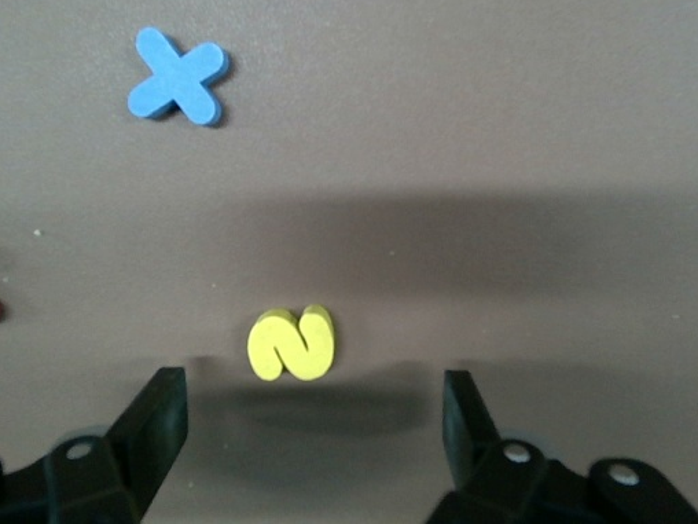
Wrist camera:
Longest visible extent of the yellow letter at x=282, y=341? 25 millimetres
width of the yellow letter at x=282, y=341? 17 millimetres
Estimate the distance that separates the yellow letter at x=282, y=341 and the blue cross-shaped letter at x=180, y=80. 78 millimetres
